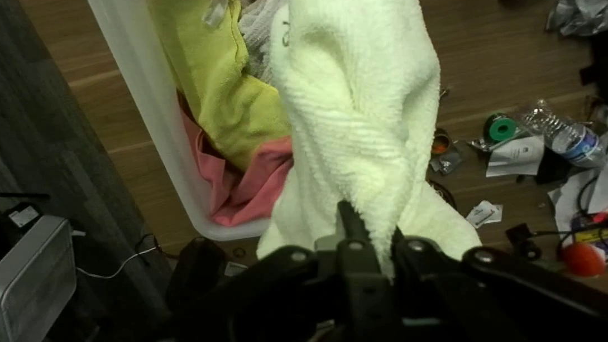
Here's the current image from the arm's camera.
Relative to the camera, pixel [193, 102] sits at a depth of 19.3 inches.
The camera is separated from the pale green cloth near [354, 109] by 6.0 inches.
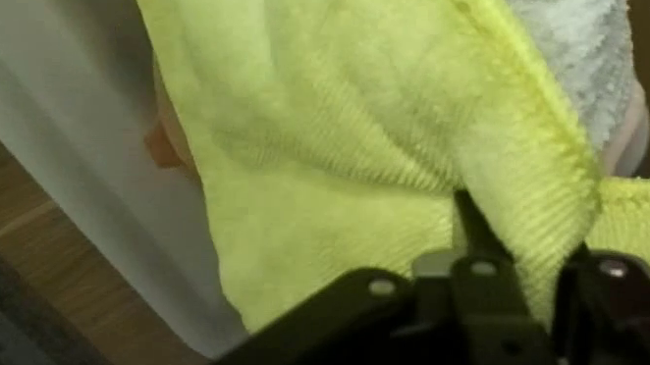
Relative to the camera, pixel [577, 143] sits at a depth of 4.9 inches.
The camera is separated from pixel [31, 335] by 71.2 inches.
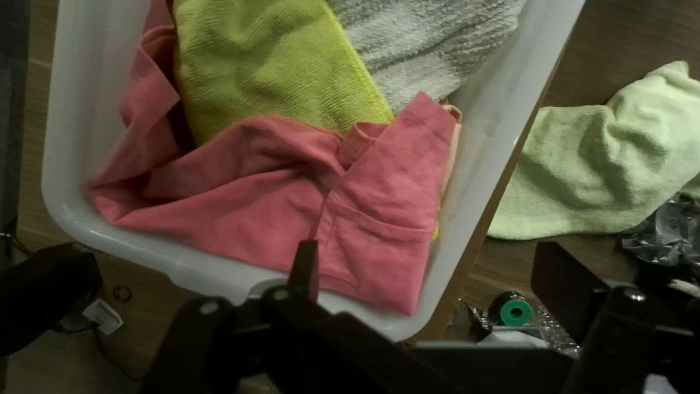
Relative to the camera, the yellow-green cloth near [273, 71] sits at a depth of 9.6 inches.
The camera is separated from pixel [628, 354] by 3.3 inches.
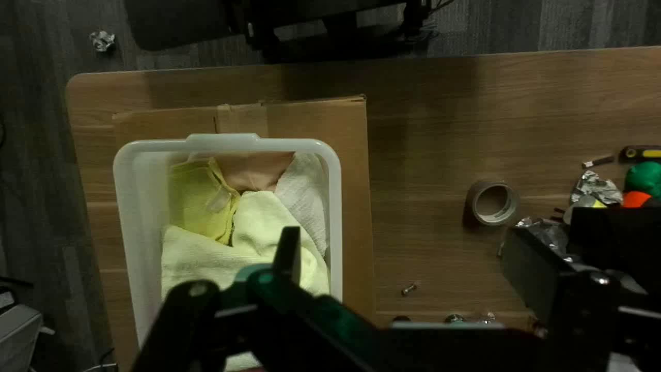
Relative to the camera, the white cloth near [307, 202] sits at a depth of 18.3 inches.
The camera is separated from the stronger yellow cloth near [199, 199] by 19.5 inches.
